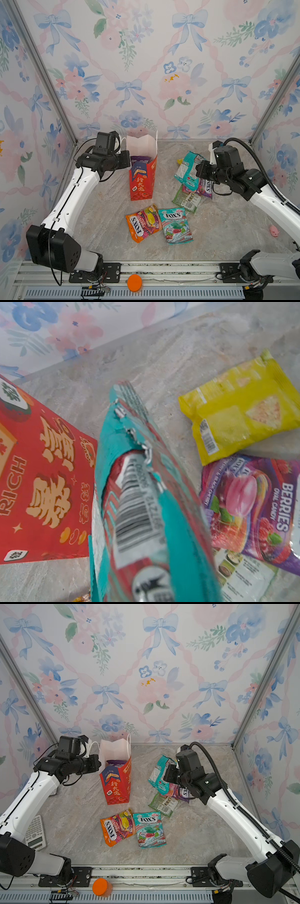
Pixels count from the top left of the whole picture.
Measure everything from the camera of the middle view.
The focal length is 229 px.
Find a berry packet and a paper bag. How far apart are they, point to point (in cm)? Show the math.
Berry packet: at (275, 516), depth ≈ 26.5 cm
Paper bag: at (13, 485), depth ≈ 23.8 cm
Gap in the image plane ≈ 29.2 cm
Depth gap = 26.5 - 23.8 = 2.7 cm
Distance = sqrt(gap in the image plane^2 + depth gap^2) = sqrt(29.2^2 + 2.7^2) = 29.3 cm
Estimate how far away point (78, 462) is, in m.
0.343
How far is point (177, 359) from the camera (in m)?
0.433
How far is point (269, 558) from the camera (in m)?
0.261
